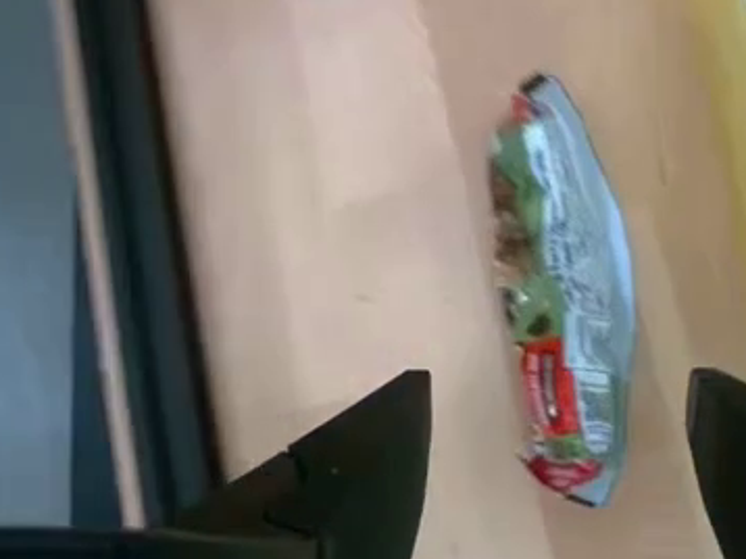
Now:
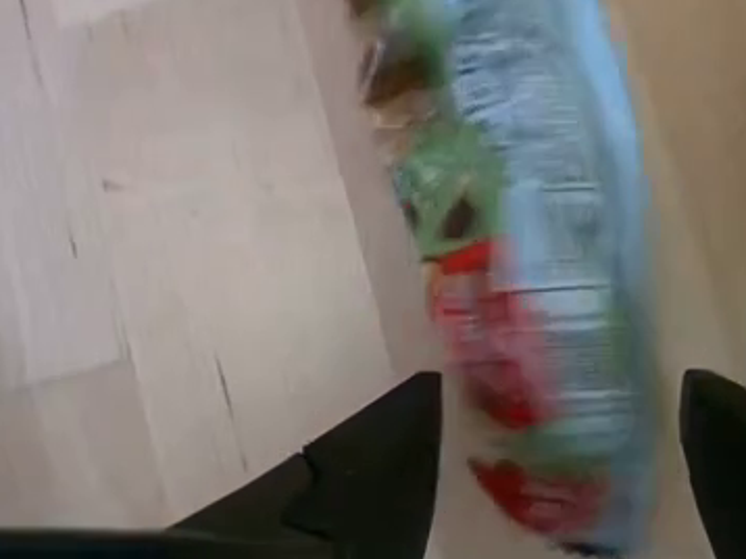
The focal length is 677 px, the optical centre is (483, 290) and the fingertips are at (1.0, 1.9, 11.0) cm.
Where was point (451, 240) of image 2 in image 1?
[533, 336]
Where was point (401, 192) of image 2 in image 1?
[505, 306]
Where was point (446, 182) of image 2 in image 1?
[533, 304]
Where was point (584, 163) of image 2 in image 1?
[604, 306]
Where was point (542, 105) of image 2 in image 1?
[588, 272]
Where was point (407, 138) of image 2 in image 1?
[514, 277]
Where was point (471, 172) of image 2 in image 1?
[550, 301]
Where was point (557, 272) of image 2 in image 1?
[585, 361]
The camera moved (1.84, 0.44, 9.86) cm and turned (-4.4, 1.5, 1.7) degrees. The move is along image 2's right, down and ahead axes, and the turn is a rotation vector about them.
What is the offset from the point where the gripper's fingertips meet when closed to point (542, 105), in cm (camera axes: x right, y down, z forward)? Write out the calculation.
Match in image 1: (588, 272)
Lens distortion: small
Without the rotation = (588, 272) rotated by (4.4, -1.5, -1.7) degrees = (569, 217)
Parallax in y = 217 − 105 = 112 px
Pixels from centre = 217 − 290 = -73 px
Depth = (focal length × move down − pixels from centre × move ahead) ÷ parallax = (677 × 0.44 − (-73) × 9.86) ÷ 112 = (297.88 − (-719.78)) ÷ 112 = 1017.66 ÷ 112 = 9.1 cm
Right of the camera = (x − centre x) × depth ÷ focal length = (542 − 483) × 9.1 ÷ 677 = 0.8 cm
Down from the camera = (y − centre y) × depth ÷ focal length = (105 − 290) × 9.1 ÷ 677 = -2.5 cm
Offset = (right, down, depth) − fingertips = (0.8, -2.5, 9.1) − (1.0, 1.9, 11.0) = (-0.2, -4.4, -1.9) cm
Between the fingers? no
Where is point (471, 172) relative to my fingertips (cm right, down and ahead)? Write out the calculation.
Match in image 1: (550, 301)
Lens distortion: small
Without the rotation = (550, 301) rotated by (4.4, -1.5, -1.7) degrees = (532, 247)
Parallax in y = 247 − 172 = 75 px
Pixels from centre = 247 − 290 = -43 px
Depth = (focal length × move down − pixels from centre × move ahead) ÷ parallax = (677 × 0.44 − (-43) × 9.86) ÷ 75 = (297.88 − (-423.98)) ÷ 75 = 721.86 ÷ 75 = 9.6 cm
Right of the camera = (x − centre x) × depth ÷ focal length = (471 − 483) × 9.6 ÷ 677 = -0.2 cm
Down from the camera = (y − centre y) × depth ÷ focal length = (172 − 290) × 9.6 ÷ 677 = -1.7 cm
Offset = (right, down, depth) − fingertips = (-0.2, -1.7, 9.6) − (1.0, 1.9, 11.0) = (-1.2, -3.6, -1.4) cm
Between the fingers? no
